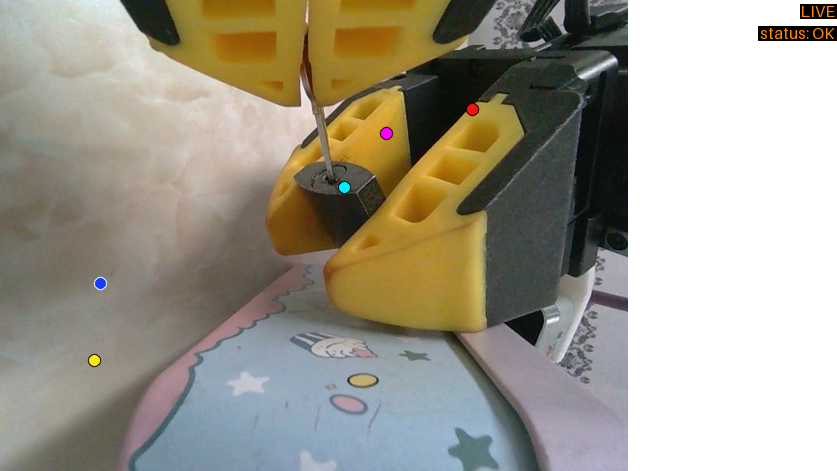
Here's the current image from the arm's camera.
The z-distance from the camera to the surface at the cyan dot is 0.100 meters.
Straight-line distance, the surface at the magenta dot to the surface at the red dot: 0.029 meters.
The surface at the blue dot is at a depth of 0.117 meters.
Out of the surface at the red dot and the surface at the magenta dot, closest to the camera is the surface at the red dot.
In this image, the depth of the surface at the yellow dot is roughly 0.117 meters.
